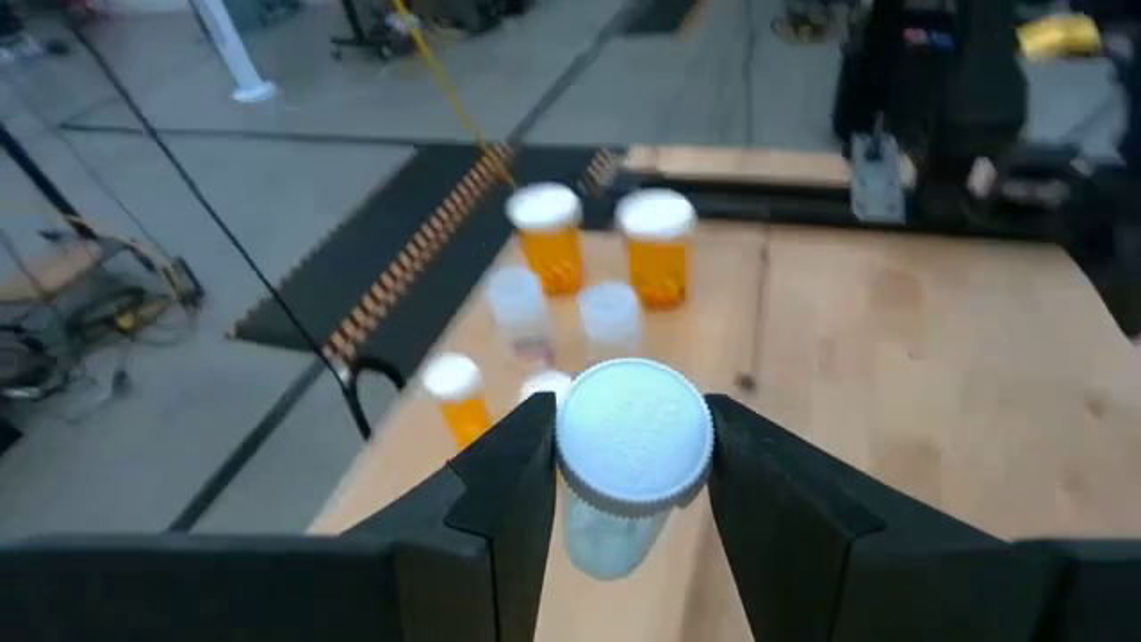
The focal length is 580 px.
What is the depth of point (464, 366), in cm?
28.7
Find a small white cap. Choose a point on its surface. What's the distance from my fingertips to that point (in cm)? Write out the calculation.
Where the fingertips would meet: pixel (628, 427), depth ≈ 11.0 cm
Small white cap: pixel (655, 211), depth ≈ 35.7 cm
Ahead = object depth - fingertip depth = 35.7 - 11.0 = 24.7 cm
Right of the fingertips ≈ 3.9 cm
Down from the fingertips ≈ -9.0 cm
Distance = √(ahead² + right² + down²) = √(24.7² + 3.9² + (-9.0)²) = 26.6 cm
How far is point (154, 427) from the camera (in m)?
1.76
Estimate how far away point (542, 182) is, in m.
2.46
